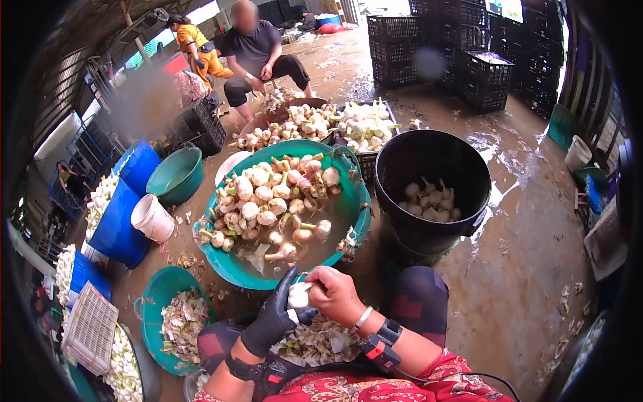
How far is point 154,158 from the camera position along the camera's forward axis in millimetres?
1418

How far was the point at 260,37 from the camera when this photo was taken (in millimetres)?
1225

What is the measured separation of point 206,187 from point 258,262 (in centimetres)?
102.5

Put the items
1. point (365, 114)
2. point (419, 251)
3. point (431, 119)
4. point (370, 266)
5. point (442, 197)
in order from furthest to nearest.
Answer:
point (431, 119) > point (365, 114) > point (370, 266) > point (442, 197) > point (419, 251)

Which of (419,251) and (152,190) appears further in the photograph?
(152,190)

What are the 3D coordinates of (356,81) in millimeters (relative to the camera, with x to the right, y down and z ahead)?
(346, -1085, 1746)

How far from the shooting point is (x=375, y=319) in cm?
27.8

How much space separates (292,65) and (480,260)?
1674mm

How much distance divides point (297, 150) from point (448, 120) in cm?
115.5

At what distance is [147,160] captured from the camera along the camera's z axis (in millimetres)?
1316

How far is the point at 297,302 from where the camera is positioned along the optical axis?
298 mm

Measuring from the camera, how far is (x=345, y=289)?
29.4 cm

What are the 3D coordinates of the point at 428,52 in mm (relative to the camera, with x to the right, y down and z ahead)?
(925, -1205, 1263)

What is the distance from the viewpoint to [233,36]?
3.910 feet

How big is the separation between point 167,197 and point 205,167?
1.362 feet

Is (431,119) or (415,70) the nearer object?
(431,119)

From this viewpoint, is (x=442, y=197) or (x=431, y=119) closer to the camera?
(x=442, y=197)

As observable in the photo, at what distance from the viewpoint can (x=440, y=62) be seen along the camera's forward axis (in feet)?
4.203

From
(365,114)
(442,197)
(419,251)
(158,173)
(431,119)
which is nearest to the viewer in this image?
(419,251)

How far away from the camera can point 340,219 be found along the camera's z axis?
626mm

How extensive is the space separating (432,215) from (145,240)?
5.430 feet

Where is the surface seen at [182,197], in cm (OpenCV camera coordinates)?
(-102.2, 2.6, 128.2)

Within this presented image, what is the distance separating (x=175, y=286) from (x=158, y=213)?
0.497m
